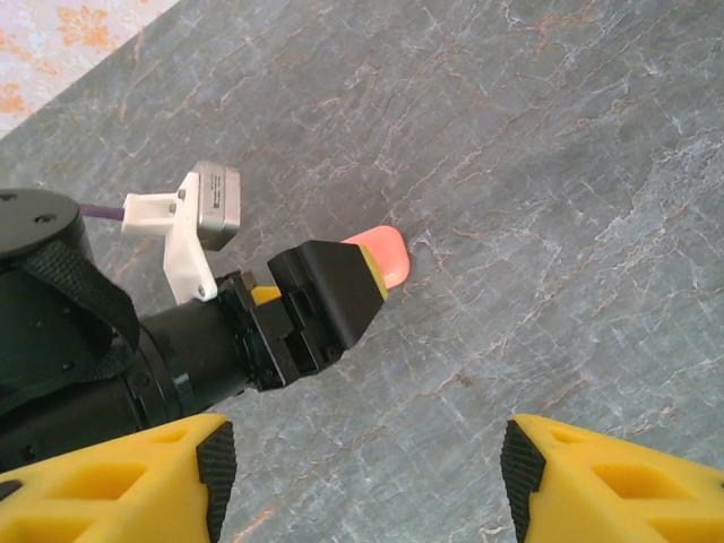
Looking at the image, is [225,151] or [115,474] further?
[225,151]

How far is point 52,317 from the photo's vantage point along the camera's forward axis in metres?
0.151

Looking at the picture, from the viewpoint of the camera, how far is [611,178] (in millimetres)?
281

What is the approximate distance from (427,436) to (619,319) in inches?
5.56

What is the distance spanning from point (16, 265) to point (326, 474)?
0.244 meters

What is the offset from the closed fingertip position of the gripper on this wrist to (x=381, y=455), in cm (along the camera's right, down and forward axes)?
(1.0, 9.4, 20.9)

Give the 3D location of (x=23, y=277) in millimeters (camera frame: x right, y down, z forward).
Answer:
(-111, 3, 141)

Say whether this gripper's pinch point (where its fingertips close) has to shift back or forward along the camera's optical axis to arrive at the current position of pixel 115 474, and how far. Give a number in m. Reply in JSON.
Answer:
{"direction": "back", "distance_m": 0.023}

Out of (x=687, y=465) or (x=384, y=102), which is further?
(x=384, y=102)

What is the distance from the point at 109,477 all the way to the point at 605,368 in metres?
0.267

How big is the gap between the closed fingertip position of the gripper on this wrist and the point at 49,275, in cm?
12.0

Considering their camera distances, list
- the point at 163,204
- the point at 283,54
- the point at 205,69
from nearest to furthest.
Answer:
the point at 163,204
the point at 283,54
the point at 205,69

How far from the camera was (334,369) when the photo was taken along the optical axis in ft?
1.075

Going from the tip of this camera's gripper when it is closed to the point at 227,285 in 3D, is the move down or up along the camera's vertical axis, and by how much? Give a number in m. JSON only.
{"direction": "up", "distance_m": 0.027}

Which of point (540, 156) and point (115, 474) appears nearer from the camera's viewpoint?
point (115, 474)

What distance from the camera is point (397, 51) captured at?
1.175 feet

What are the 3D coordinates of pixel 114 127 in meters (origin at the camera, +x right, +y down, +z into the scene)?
(-0.273, -0.152, 0.475)

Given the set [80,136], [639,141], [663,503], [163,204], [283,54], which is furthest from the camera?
[80,136]

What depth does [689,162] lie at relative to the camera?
0.871ft

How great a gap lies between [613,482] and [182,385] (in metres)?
0.162

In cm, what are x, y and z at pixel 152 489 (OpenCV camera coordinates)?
(-3.0, 3.1, 6.2)

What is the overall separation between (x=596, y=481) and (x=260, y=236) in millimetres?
340

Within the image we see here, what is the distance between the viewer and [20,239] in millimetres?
143

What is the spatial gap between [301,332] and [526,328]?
0.154 metres

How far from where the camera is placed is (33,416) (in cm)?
15.0

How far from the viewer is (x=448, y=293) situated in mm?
306

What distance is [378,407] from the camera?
0.310 metres
